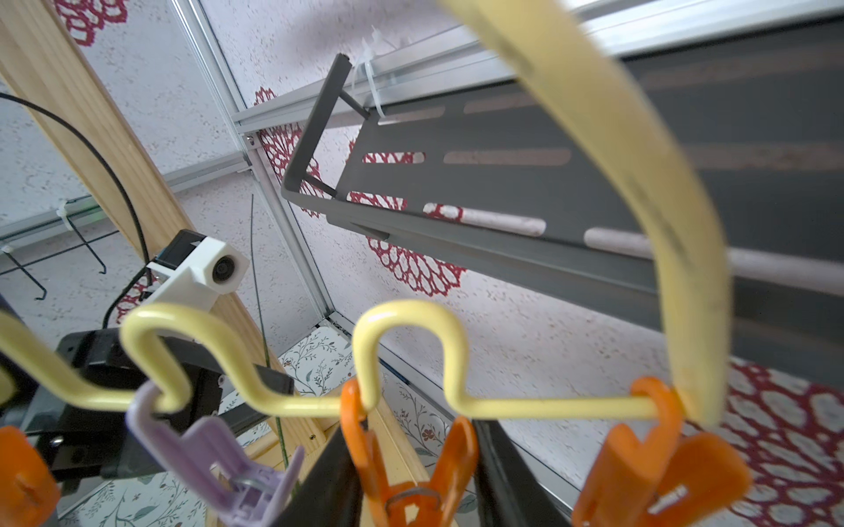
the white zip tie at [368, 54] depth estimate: 22.4 cm.
